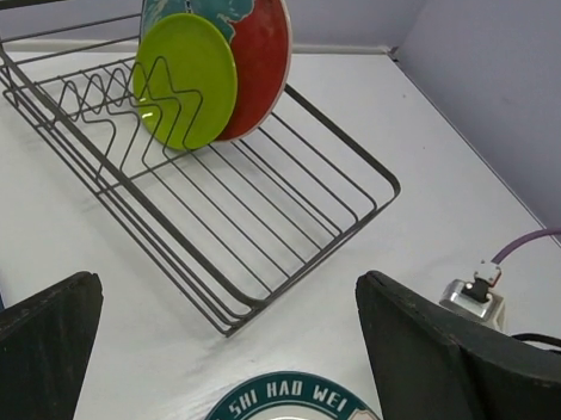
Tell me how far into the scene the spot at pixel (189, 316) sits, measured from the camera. 43.6 centimetres from the camera.
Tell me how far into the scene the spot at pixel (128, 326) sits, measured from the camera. 40.6 centimetres from the camera.
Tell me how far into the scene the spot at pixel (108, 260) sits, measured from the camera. 43.8 centimetres from the camera.
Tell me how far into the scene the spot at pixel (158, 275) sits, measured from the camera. 45.0 centimetres from the camera.
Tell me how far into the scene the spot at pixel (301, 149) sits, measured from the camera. 66.1 centimetres from the camera.
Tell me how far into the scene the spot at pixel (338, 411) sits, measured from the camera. 43.1 centimetres from the camera.
